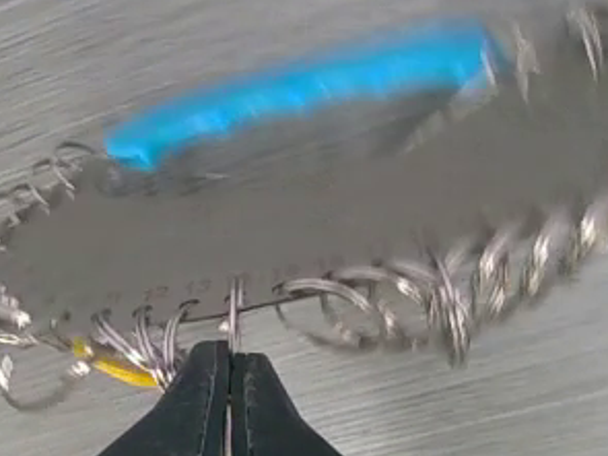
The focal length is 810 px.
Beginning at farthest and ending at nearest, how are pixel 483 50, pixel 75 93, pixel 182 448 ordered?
1. pixel 75 93
2. pixel 483 50
3. pixel 182 448

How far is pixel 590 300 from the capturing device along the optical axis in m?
0.24

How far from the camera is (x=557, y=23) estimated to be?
0.24 m

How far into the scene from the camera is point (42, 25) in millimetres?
263

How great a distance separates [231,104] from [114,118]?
40 mm

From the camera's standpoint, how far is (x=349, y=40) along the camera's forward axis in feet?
0.82

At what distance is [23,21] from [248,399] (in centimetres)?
19.7

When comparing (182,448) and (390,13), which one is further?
(390,13)

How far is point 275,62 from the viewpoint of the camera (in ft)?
0.83

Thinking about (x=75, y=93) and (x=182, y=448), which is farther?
(x=75, y=93)

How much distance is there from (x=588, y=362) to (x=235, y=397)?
0.538ft

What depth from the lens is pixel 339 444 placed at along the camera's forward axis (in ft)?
0.85

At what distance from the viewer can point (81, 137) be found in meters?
0.26

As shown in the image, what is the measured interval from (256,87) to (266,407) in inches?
6.30

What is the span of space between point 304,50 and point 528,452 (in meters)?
0.14

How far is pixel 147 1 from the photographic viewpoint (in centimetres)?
25.7

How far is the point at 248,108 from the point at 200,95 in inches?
0.67

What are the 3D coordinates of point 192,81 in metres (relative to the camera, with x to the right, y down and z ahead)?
(-0.036, -0.046, 0.257)

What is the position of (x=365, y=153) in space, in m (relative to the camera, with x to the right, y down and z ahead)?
(0.018, -0.022, 0.246)

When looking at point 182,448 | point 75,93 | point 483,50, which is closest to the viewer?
point 182,448

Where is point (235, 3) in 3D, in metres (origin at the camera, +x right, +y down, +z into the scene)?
(-0.022, -0.070, 0.253)

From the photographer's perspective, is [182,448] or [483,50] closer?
[182,448]

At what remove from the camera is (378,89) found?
9.73 inches
